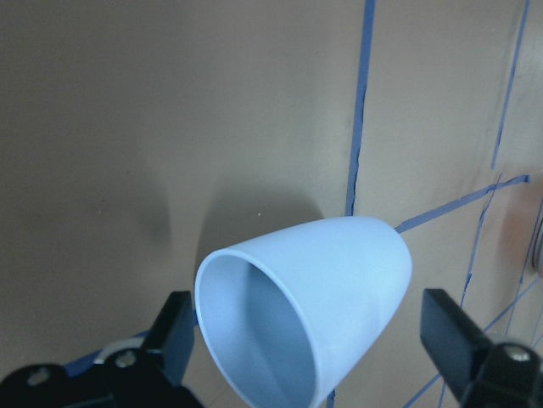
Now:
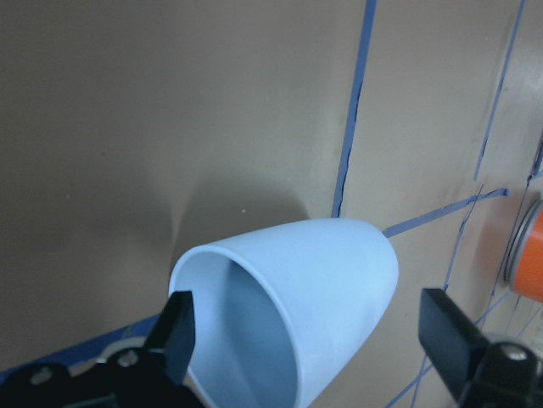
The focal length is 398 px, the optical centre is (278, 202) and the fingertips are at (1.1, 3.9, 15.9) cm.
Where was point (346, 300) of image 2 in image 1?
[357, 295]
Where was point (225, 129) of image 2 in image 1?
[235, 138]
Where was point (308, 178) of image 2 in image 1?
[319, 179]
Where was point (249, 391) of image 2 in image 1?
[274, 382]
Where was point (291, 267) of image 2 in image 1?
[303, 266]
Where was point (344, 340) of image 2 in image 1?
[359, 332]
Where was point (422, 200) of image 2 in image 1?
[437, 192]
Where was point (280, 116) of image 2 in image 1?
[287, 122]
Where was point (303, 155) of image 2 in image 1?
[312, 157]
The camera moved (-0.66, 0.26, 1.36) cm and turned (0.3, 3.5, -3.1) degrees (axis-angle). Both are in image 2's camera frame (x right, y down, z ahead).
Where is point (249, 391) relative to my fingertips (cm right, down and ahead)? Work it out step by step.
Match in image 1: (274, 382)
Lens distortion: small
Corrected for the turn = (274, 382) rotated by (-0.3, -3.5, 3.1) degrees = (240, 384)
Disparity in x = 240 − 249 = -9 px, too small to triangulate
Depth by eye ≈ 17.8 cm
Right of the camera = (x − centre x) × depth / focal length = (249 − 278) × 17.8 / 398 = -1.3 cm
Down from the camera = (y − centre y) × depth / focal length = (391 − 202) × 17.8 / 398 = 8.5 cm
From the fingertips = (right, down, depth) − fingertips = (-1.3, 8.5, 17.8) − (1.1, 3.9, 15.9) = (-2.4, 4.6, 1.9) cm
Would closing now pinch that exact spot? no
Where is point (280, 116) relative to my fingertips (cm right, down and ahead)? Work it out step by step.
Match in image 1: (287, 122)
Lens distortion: small
Corrected for the turn = (287, 122) rotated by (-0.3, -3.5, 3.1) degrees = (267, 124)
Disparity in x = 267 − 280 = -13 px
Pixels from centre = 267 − 278 = -11 px
Depth = (focal length × move right − pixels from centre × move ahead) / disparity = (398 × (-0.66) − (-11) × 1.36) / (-13) = (-262.68 − (-14.96)) / (-13) = -247.72 / (-13) = 19.1 cm
Right of the camera = (x − centre x) × depth / focal length = (280 − 278) × 19.1 / 398 = 0.1 cm
Down from the camera = (y − centre y) × depth / focal length = (116 − 202) × 19.1 / 398 = -4.1 cm
From the fingertips = (right, down, depth) − fingertips = (0.1, -4.1, 19.1) − (1.1, 3.9, 15.9) = (-1.0, -8.0, 3.2) cm
Would closing now pinch that exact spot? no
